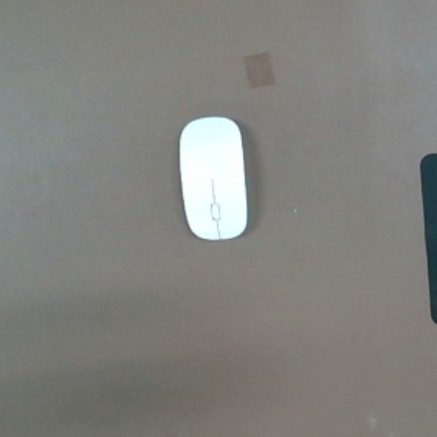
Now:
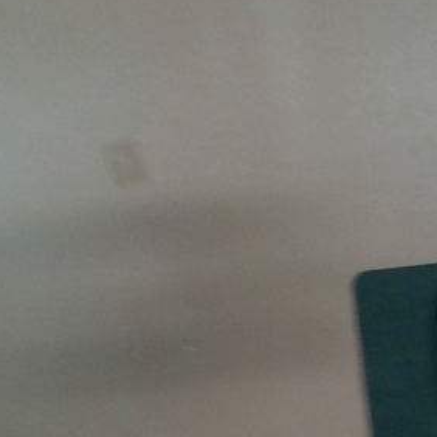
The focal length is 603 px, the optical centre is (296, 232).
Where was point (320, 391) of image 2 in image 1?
[391, 245]
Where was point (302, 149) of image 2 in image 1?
[388, 61]
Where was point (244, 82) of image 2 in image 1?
[348, 11]
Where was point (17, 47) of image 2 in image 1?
out of view
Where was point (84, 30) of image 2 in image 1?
out of view
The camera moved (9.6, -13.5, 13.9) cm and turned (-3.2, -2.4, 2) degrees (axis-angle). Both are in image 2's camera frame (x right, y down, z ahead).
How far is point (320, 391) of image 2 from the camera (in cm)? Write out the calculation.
Match in image 1: (391, 245)
Lens distortion: small
With the camera's turn undone = (391, 245) rotated by (3.2, 2.4, -2) degrees = (417, 207)
Parallax in y = 207 - 391 = -184 px
Pixels from centre = 207 - 232 = -25 px
Depth = (focal length * move down - pixels from centre * move ahead) / parallax = (603 * (-13.5) - (-25) * 13.9) / (-184) = (-8140.5 - (-347.5)) / (-184) = -7793 / (-184) = 42.4 cm
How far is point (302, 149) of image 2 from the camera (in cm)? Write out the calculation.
Match in image 1: (388, 61)
Lens distortion: small
With the camera's turn undone = (388, 61) rotated by (3.2, 2.4, -2) degrees = (409, 19)
Parallax in y = 19 - 149 = -130 px
Pixels from centre = 19 - 232 = -213 px
Depth = (focal length * move down - pixels from centre * move ahead) / parallax = (603 * (-13.5) - (-213) * 13.9) / (-130) = (-8140.5 - (-2960.7)) / (-130) = -5179.8 / (-130) = 39.8 cm
